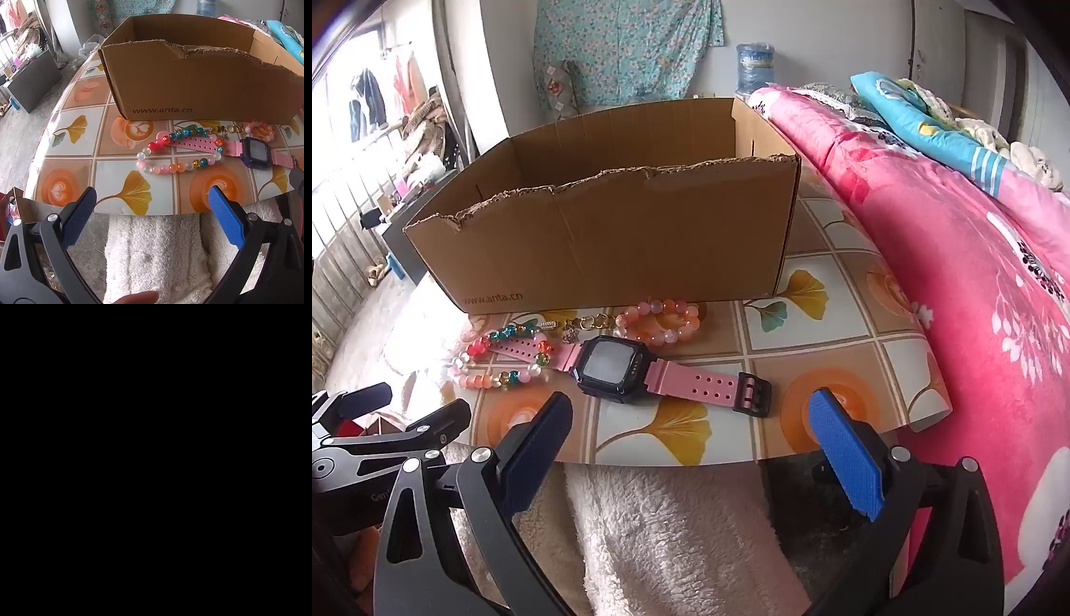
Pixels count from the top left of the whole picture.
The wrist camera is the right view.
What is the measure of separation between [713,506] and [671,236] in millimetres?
173

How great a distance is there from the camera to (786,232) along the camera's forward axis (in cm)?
16.8

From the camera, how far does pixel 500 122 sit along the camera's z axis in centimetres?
120.1

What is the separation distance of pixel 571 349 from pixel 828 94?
81.9cm

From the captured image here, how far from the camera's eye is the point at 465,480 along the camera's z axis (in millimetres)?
50

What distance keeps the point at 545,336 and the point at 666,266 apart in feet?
0.354

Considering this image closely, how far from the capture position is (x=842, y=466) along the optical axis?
2.89 inches

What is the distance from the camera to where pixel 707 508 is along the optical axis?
0.157m

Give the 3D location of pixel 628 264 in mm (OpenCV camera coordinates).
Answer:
(-39, -33, 187)

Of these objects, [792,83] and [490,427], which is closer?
[490,427]

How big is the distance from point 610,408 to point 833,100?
80.4 centimetres

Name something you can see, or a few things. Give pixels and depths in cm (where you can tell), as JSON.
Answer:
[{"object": "pink bead bracelet", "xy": [663, 322]}, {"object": "pink watch", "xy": [614, 366], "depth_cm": 17.4}]

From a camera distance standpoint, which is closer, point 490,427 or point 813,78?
point 490,427

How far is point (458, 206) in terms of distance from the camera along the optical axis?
0.707 feet

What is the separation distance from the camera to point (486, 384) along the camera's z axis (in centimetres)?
17.9

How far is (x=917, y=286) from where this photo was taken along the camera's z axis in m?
0.223

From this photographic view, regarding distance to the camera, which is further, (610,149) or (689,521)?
(610,149)

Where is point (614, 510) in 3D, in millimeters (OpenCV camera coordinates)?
(-46, 125, 150)
